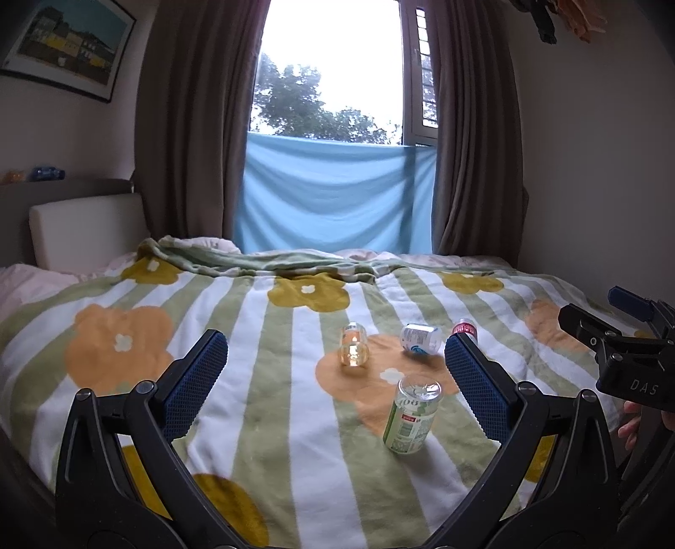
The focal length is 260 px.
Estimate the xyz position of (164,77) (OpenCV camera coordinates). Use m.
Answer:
(-0.875, -0.914, 0.842)

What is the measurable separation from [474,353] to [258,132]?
141.6cm

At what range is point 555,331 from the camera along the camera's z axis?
1.752ft

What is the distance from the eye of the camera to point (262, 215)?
4.309ft

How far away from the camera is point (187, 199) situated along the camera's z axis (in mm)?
1012

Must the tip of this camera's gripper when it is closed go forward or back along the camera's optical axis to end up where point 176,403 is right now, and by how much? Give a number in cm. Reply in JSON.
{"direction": "back", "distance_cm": 6.7}

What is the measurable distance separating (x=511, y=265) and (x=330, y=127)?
1320mm

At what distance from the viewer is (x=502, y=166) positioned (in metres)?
1.205

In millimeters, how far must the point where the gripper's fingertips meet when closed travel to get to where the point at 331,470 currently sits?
258

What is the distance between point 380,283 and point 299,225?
642mm

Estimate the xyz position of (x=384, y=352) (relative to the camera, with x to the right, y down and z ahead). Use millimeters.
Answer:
(100, 204, 532)

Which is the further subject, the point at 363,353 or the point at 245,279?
the point at 245,279

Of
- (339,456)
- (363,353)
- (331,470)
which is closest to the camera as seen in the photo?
(331,470)

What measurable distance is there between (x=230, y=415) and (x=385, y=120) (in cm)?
148.7

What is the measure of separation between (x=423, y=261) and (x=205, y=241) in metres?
0.939

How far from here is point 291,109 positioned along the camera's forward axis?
4.007 ft

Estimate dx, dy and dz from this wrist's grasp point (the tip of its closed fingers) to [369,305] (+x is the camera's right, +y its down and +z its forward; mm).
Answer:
(89, 99, 599)

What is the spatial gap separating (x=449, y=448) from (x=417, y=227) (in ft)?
4.258

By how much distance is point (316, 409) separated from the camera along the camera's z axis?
1.179 feet

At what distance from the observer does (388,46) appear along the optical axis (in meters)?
1.180

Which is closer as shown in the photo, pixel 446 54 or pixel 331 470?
pixel 331 470

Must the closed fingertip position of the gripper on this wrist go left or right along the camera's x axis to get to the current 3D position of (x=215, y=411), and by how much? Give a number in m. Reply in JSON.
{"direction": "left", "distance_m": 0.190}

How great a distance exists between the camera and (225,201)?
1.128 metres

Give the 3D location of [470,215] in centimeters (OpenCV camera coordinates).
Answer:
(72.5, -23.8, 128.0)

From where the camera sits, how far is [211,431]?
0.278 m

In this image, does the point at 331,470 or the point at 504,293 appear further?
the point at 504,293

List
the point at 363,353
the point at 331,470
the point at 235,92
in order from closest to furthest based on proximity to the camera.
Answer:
the point at 331,470, the point at 363,353, the point at 235,92
